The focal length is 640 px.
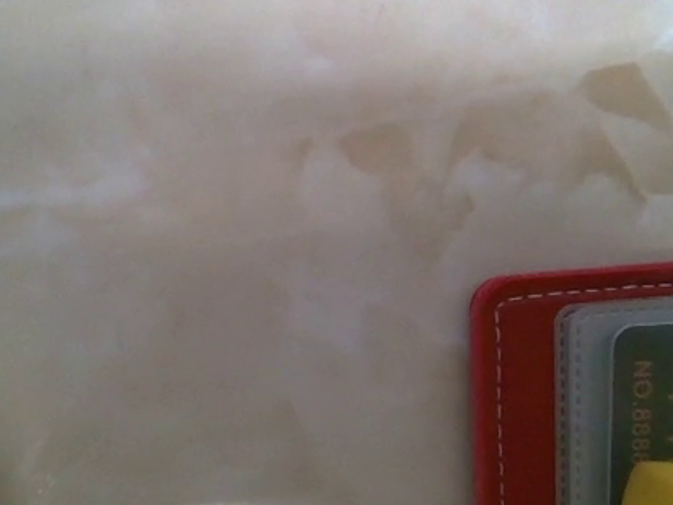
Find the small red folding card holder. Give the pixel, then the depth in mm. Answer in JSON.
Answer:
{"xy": [515, 478], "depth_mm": 97}

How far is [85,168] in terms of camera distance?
0.086m

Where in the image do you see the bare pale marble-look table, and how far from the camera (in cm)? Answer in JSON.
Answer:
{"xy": [196, 188], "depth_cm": 8.9}

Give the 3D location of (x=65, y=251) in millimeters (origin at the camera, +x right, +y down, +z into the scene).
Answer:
(-38, 0, 87)

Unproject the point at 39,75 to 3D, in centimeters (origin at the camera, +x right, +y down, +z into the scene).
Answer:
(-4.0, -2.4, 8.3)

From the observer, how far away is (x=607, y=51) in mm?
94

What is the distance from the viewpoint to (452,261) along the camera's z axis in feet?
0.314

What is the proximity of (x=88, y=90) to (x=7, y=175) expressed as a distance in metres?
0.016

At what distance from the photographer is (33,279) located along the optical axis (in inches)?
3.43

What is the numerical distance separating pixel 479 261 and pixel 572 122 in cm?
2.4

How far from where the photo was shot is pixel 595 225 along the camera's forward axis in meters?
0.098

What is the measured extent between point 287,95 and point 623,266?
0.056m

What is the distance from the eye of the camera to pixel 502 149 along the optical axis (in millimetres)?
94

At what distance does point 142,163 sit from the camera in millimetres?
87

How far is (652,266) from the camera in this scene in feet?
0.320
